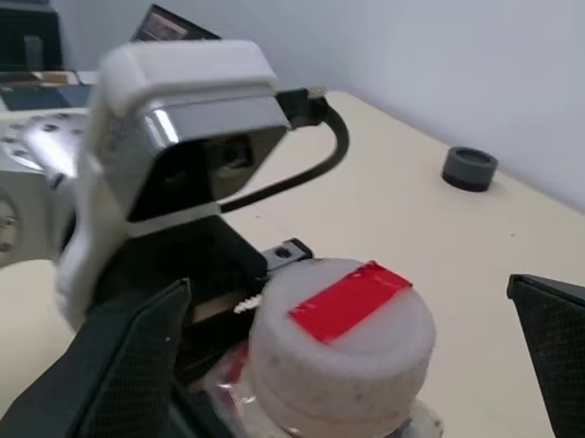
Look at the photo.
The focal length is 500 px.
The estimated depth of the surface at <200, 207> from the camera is 7.0 in.
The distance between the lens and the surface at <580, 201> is 25.8 in.
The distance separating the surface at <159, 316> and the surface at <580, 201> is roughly 27.6 in.
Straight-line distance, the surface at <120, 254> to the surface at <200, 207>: 1.2 in.
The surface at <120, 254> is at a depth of 6.6 in.
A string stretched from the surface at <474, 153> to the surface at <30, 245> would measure 23.5 in.
